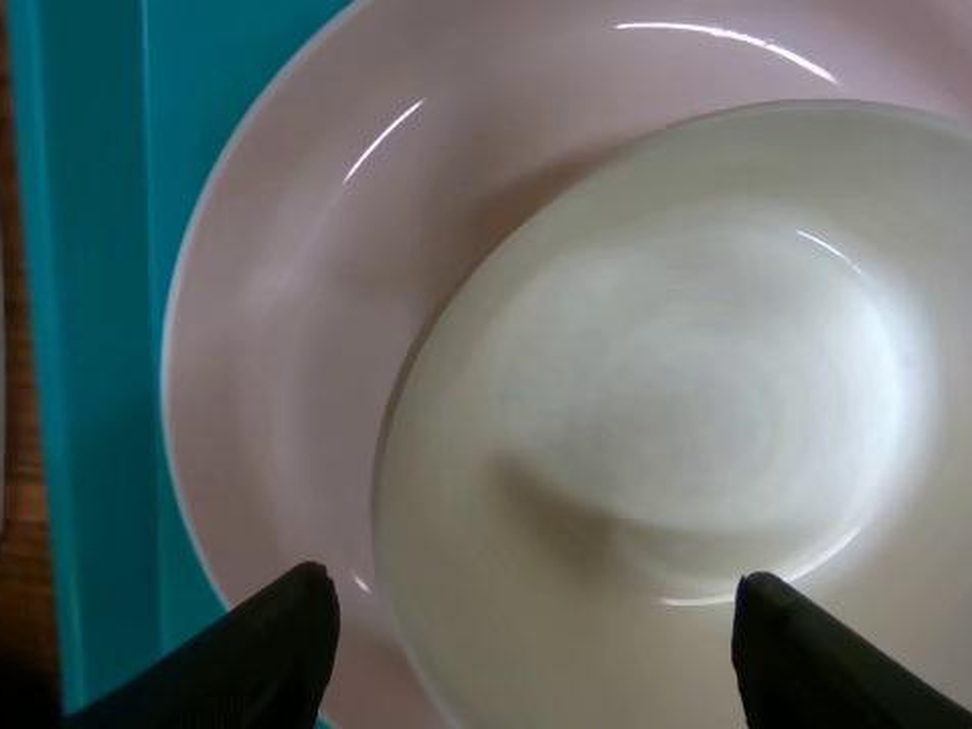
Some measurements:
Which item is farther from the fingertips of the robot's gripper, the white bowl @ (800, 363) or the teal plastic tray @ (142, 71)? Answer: The teal plastic tray.
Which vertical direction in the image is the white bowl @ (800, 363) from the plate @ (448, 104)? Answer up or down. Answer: Down.
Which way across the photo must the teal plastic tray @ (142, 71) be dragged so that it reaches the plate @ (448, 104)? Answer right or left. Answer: Right.
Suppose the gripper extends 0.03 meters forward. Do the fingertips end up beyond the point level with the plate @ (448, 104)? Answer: No.
